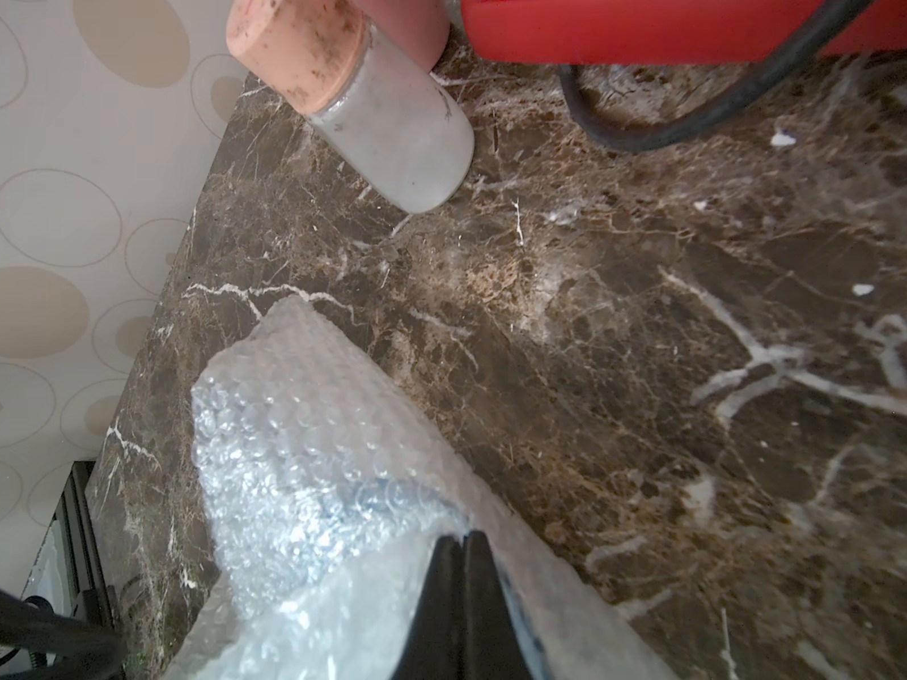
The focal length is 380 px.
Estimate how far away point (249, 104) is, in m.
0.448
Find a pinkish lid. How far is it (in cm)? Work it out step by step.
Pixel: (299, 41)
Opposite edges: (235, 57), (358, 57)
Size in pixels = 358 − 235 = 123 px
Actual size ≈ 4.8 cm
Distance from the camera = focal length × actual size / size in pixels = 380 × 4.8 / 123 = 14.8 cm
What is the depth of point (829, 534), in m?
0.108
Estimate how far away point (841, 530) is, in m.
0.107
